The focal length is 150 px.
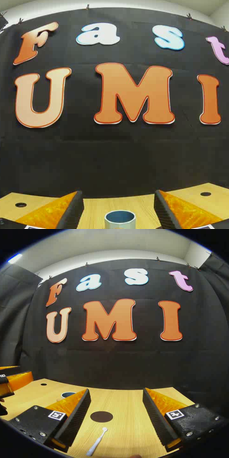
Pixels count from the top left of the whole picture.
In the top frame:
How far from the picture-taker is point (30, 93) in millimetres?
678

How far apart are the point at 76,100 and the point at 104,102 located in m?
0.14

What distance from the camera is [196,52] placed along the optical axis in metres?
0.74

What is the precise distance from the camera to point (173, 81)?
2.324ft

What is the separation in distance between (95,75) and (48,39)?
0.45 meters

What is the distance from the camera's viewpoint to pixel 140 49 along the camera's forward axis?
0.74 m

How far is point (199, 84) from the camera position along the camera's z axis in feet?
2.32

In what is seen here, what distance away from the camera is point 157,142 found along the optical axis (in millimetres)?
657

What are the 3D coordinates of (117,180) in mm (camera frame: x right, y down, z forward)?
(10, 353, 625)

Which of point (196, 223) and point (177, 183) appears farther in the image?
point (177, 183)

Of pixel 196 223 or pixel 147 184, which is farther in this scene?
pixel 147 184

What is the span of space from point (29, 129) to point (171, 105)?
72.5 cm

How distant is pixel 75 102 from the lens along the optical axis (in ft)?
2.22

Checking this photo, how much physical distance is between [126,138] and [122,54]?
1.623 ft

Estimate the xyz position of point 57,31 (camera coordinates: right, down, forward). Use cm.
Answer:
(-35.9, -61.8, 74.9)

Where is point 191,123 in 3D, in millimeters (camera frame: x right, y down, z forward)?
(391, 42, 673)

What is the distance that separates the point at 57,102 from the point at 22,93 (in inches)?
9.21

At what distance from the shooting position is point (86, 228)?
29.1 cm

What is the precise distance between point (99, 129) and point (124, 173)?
26.2 centimetres

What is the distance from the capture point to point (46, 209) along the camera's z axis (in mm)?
84
